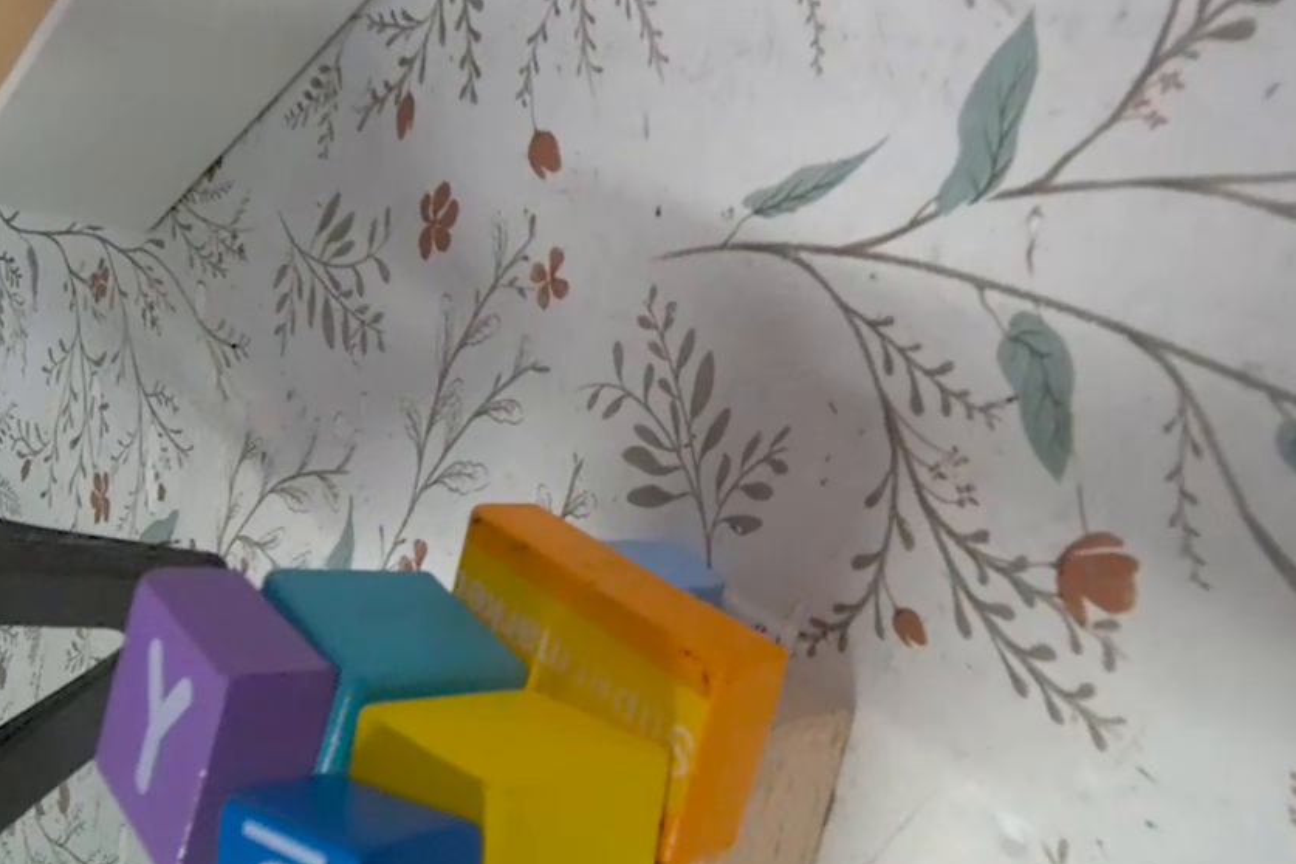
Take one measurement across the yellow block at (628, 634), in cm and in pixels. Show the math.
Physical span ≈ 5.6 cm
Edge pixels: (529, 505), (749, 792)
Apparent span = sqrt((749 - 529)^2 + (792 - 505)^2) = 362 px
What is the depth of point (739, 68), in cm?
19.3
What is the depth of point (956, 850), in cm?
15.7
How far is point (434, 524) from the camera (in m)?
0.246
